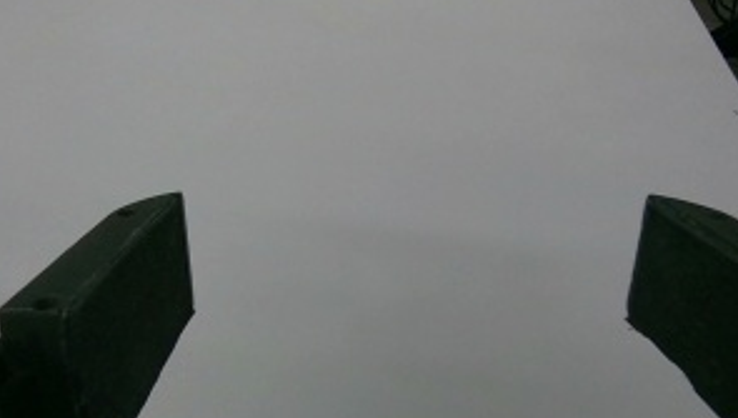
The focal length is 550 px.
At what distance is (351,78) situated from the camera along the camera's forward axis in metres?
0.26

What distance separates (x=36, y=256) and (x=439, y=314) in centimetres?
13.7

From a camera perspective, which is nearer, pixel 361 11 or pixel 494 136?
pixel 494 136

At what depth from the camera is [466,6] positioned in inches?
12.50

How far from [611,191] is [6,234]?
0.22 metres

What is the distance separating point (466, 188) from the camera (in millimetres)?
210

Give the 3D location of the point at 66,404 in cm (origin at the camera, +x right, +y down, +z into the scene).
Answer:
(-3.4, 2.2, 6.2)

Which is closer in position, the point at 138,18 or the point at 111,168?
the point at 111,168

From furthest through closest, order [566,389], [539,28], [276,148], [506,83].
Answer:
[539,28], [506,83], [276,148], [566,389]

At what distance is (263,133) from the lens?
0.23 metres

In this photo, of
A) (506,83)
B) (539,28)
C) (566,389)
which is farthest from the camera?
(539,28)

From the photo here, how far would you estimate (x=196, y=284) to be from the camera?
17.8cm

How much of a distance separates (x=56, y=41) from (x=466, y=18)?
22.6 centimetres

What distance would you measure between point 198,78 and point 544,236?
175mm

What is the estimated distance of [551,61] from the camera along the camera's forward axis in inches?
10.85

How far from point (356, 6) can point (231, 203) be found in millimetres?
169

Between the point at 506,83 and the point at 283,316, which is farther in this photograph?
the point at 506,83

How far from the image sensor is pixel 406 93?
0.25 metres

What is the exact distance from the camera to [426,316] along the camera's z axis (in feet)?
0.56

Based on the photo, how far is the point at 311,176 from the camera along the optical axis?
21.4 cm

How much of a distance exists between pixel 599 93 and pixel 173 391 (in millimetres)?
220

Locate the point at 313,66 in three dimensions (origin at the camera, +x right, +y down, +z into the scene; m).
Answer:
(-0.028, -0.072, 0.270)

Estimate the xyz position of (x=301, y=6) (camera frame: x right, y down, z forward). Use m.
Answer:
(-0.040, -0.120, 0.315)
